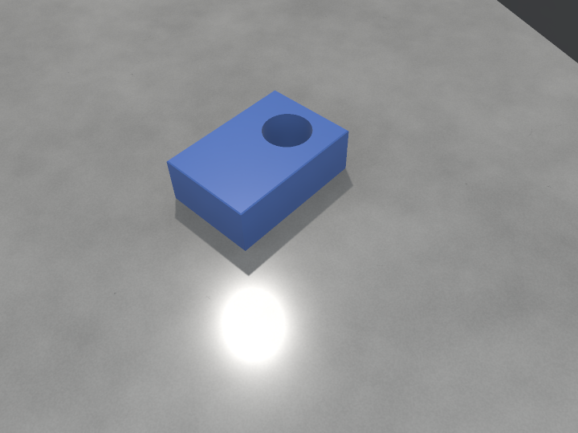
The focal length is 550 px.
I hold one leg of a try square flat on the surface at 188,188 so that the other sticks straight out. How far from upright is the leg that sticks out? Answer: Roughly 90 degrees
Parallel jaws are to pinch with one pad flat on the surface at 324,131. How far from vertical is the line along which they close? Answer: Roughly 0 degrees
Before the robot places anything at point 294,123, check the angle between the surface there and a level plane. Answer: Roughly 90 degrees
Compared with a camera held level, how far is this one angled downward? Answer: Roughly 49 degrees
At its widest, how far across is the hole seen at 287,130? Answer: Roughly 2.3 cm
